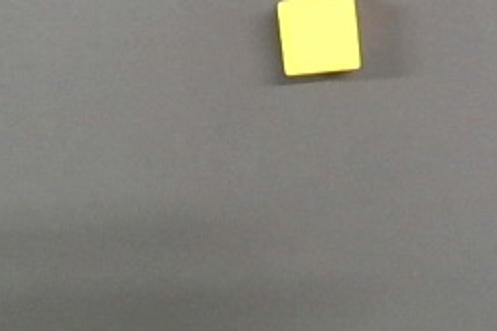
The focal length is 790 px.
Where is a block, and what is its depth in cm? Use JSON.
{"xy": [317, 23], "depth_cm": 51.7}
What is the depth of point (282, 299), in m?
0.603
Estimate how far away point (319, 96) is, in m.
0.575
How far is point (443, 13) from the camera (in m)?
0.559
